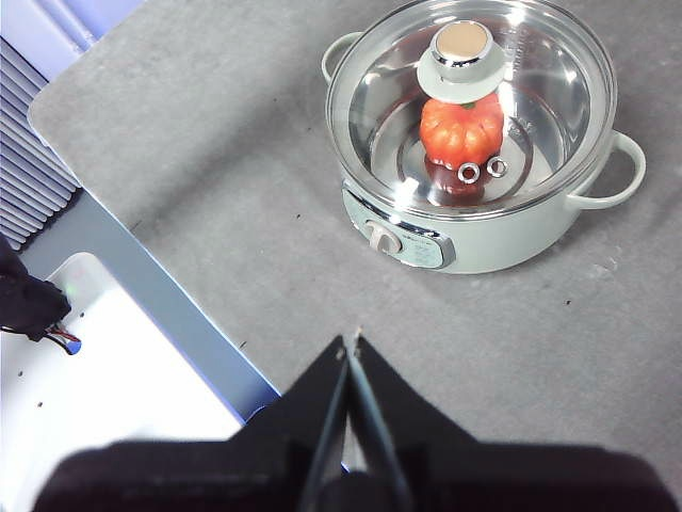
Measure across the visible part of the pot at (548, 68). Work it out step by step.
Real size ≈ 23.0 cm
Opposite edges: (344, 175), (615, 80)
Size in pixels = √((615 - 344)² + (175 - 80)²) = 287 px
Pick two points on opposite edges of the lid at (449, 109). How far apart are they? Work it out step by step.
Real size ≈ 23.7 cm
Opposite edges: (327, 109), (614, 109)
Size in pixels = 614 - 327 = 287 px
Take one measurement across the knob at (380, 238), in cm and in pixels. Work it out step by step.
Real size ≈ 3.5 cm
Opposite edges: (367, 229), (398, 251)
Size in pixels = √((398 - 367)² + (251 - 229)²) = 38 px
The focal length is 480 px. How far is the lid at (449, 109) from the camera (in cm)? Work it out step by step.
Distance = focal length · real size / size in pixels = 480 · 23.7 / 287 = 39.6 cm
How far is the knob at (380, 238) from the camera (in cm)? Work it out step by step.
Distance = focal length · real size / size in pixels = 480 · 3.5 / 38 = 44.2 cm
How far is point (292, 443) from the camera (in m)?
0.060
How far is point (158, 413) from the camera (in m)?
0.490
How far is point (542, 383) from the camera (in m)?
0.436
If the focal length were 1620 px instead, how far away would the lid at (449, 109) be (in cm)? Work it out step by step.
Distance = focal length · real size / size in pixels = 1620 · 23.7 / 287 = 133.8 cm
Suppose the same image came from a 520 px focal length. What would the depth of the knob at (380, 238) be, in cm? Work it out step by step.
Distance = focal length · real size / size in pixels = 520 · 3.5 / 38 = 47.9 cm
